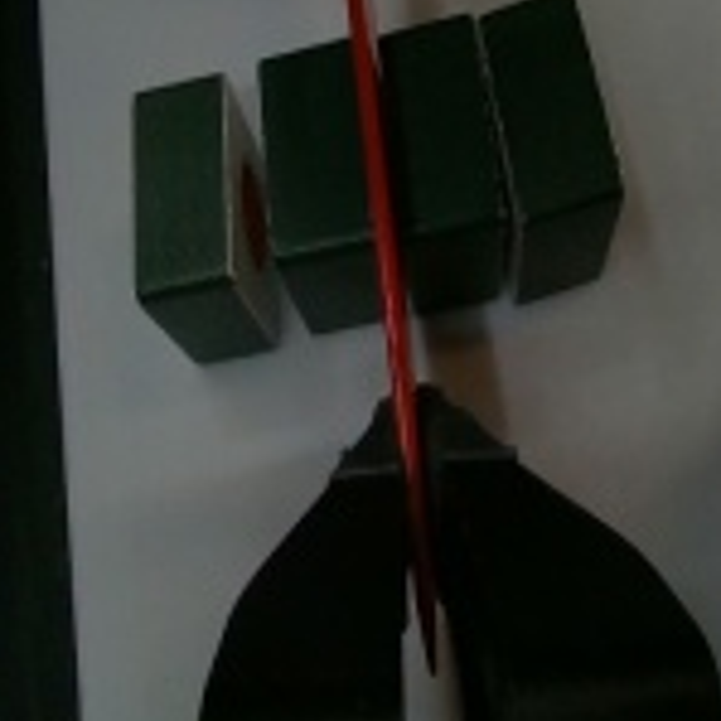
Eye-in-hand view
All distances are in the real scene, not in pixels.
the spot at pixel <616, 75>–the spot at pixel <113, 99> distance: 12 cm
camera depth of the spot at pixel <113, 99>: 19 cm
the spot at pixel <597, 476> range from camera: 16 cm
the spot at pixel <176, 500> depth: 17 cm
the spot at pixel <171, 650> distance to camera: 17 cm
